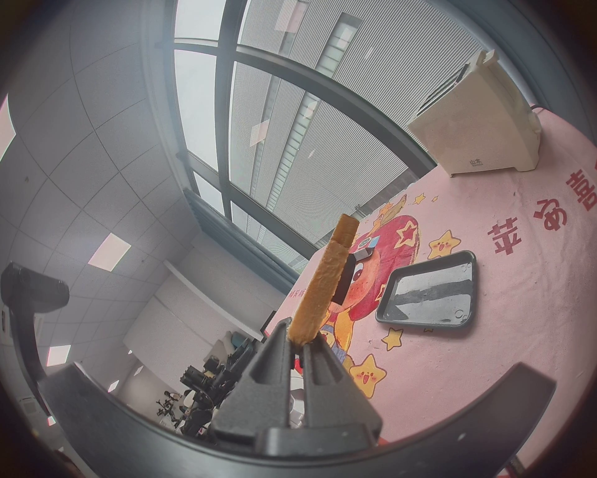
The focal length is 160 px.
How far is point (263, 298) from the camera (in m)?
3.784
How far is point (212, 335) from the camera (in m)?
3.176
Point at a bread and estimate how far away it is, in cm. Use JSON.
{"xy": [322, 284], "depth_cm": 7.2}
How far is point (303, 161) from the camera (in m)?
1.051
